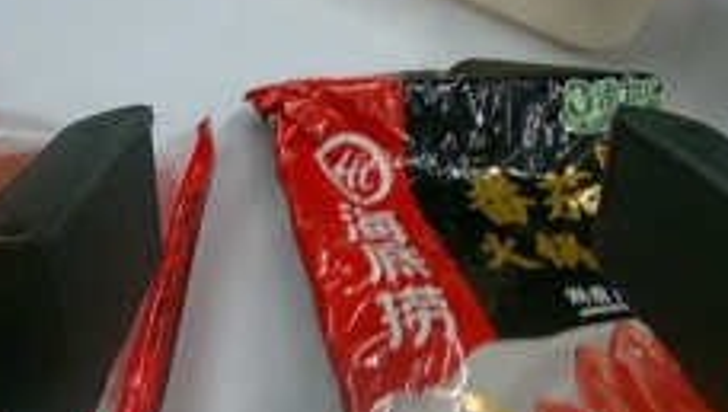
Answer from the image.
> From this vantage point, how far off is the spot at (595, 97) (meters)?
That's 0.25 m.
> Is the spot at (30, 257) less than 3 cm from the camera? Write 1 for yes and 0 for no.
0
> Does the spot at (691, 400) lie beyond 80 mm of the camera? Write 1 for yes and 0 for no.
1
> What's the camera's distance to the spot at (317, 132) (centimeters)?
Looks like 22 cm.
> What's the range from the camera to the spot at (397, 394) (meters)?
It's roughly 0.16 m from the lens.
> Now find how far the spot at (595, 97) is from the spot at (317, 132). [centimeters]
Somewhere around 10 cm.
